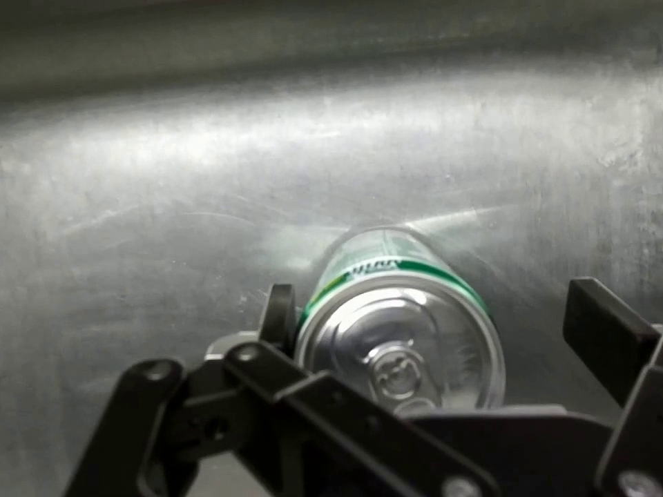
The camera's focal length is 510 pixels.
What's the distance to the spot at x=575, y=39 from the camera position? Tell me briefly. Answer: It's 20.5 cm away.
Measure the spot at x=575, y=39 to the spot at x=502, y=25, straight line. Tell me briefly. Answer: Just about 3.0 cm.
What distance separates the spot at x=502, y=25 from the camera? Tell me briefly. Answer: 20.6 cm.
How far is the spot at x=6, y=392 from where the picture was taken? Tell me briefly. Answer: 23.7 cm or so.
Kindly provide the distance between the spot at x=78, y=257 and the spot at x=106, y=65. Tell me briefly. Answer: 8.5 cm
how far away is the spot at x=6, y=392 from the spot at x=626, y=266
Tell me briefly. Answer: About 28.2 cm.
